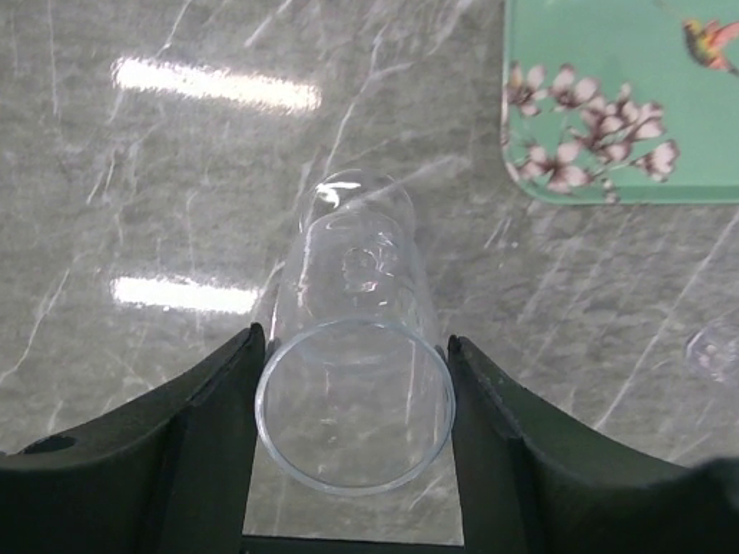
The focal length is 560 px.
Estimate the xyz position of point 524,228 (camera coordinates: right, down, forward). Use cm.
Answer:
(11.3, -3.5, 40.6)

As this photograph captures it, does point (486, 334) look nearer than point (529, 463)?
No

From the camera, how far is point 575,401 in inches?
17.31

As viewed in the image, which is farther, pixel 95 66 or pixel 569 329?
pixel 569 329

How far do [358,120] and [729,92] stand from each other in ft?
0.869

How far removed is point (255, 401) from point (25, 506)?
0.087 m

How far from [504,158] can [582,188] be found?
0.062 m

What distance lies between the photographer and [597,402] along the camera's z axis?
441mm

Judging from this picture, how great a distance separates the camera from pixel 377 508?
1.472 ft

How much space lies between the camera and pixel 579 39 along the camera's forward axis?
37.6 cm

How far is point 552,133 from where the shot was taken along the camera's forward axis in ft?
1.274

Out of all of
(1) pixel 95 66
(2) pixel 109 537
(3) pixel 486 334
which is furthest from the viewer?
(3) pixel 486 334

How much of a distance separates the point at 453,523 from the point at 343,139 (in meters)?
0.317

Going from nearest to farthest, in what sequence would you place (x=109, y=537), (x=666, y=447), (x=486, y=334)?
(x=109, y=537)
(x=486, y=334)
(x=666, y=447)

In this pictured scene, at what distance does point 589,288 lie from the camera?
420 mm

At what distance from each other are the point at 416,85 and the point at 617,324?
0.236 m

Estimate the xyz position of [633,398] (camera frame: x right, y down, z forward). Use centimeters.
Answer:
(21.2, 9.8, 44.3)

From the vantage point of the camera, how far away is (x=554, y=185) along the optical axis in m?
0.396

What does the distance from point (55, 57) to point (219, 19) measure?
4.25 inches

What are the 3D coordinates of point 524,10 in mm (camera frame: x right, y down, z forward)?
(104, -177, 369)

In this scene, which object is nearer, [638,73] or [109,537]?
[109,537]

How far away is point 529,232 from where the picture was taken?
1.335ft

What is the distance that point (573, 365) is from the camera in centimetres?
43.3
